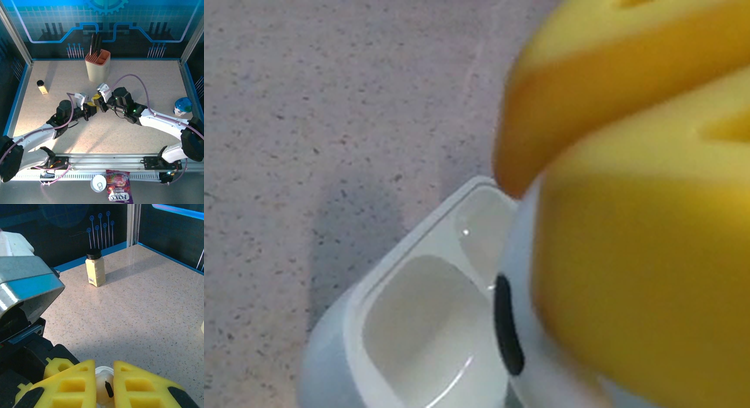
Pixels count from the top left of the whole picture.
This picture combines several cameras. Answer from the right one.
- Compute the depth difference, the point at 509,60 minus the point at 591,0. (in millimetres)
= 525
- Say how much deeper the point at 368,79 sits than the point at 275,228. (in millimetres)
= 130
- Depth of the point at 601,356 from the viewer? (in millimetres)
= 48
